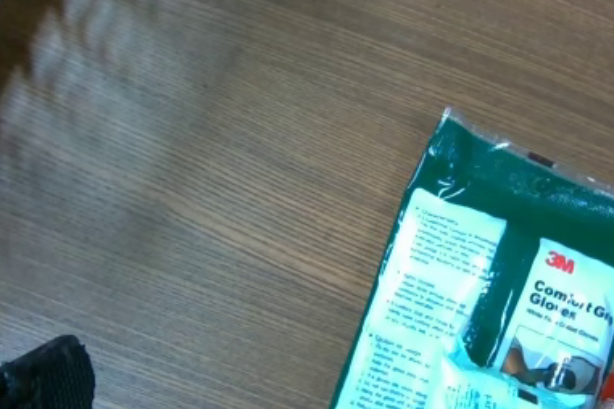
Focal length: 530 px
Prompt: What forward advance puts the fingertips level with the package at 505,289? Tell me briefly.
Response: The package at 505,289: 14.5cm.

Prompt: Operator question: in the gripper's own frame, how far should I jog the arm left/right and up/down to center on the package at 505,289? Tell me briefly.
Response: Move the gripper 7.1cm to the right and 9.5cm down.

